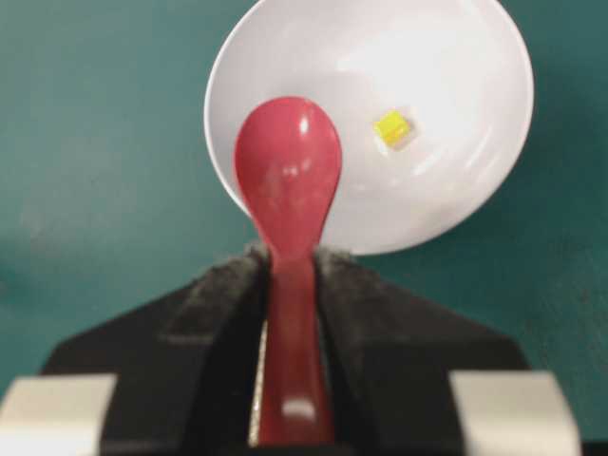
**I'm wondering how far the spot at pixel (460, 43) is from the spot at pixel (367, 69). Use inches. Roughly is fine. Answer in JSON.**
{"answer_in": 2}

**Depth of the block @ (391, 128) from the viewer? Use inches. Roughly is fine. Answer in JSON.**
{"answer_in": 13}

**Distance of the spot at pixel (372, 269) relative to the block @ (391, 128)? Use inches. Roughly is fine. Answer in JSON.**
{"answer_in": 3}

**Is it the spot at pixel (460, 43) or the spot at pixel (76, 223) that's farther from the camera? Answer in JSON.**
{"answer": "spot at pixel (76, 223)"}

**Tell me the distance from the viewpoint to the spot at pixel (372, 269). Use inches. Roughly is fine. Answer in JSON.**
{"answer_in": 13}

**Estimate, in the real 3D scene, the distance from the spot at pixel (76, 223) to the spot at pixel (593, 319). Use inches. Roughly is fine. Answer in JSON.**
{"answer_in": 11}

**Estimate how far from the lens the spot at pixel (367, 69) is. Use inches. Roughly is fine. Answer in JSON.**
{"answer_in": 13}

